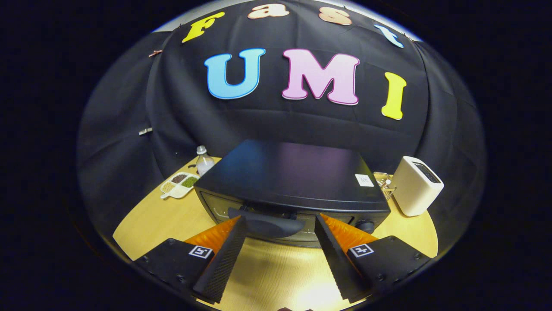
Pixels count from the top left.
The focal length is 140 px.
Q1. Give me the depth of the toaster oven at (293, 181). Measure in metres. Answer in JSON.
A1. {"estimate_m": 0.214}

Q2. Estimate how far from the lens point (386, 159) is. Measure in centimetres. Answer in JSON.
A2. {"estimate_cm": 65.8}

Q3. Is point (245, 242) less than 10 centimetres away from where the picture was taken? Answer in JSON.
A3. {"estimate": false}

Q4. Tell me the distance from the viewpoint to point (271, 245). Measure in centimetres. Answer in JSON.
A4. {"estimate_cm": 27.4}

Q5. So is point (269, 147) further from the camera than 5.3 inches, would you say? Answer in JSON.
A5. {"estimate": true}

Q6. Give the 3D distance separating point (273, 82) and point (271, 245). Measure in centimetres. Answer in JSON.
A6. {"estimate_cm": 68.3}

